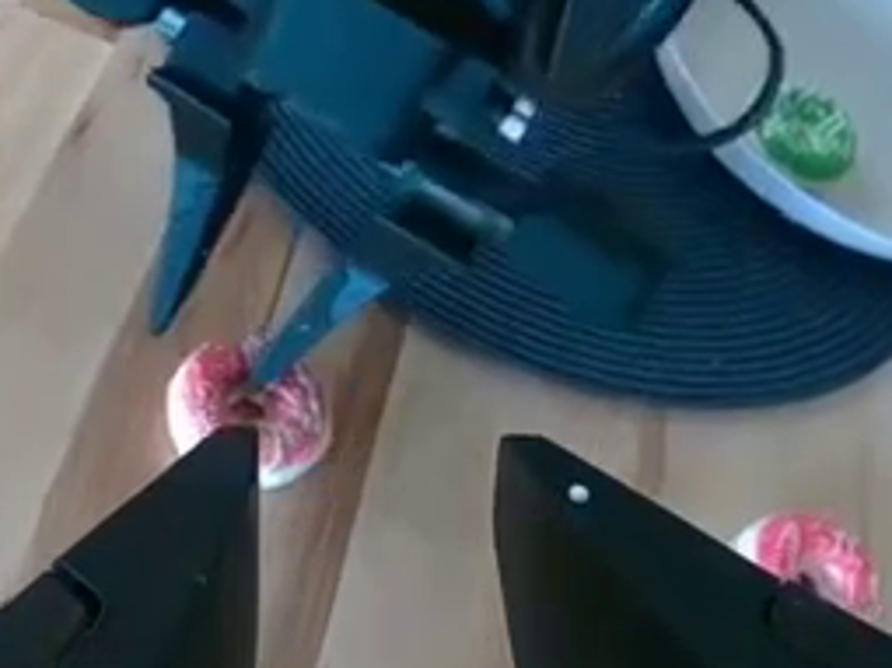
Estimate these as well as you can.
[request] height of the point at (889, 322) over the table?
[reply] 0.00 metres
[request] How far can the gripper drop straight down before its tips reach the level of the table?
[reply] 0.22 metres
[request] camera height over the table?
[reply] 0.31 metres
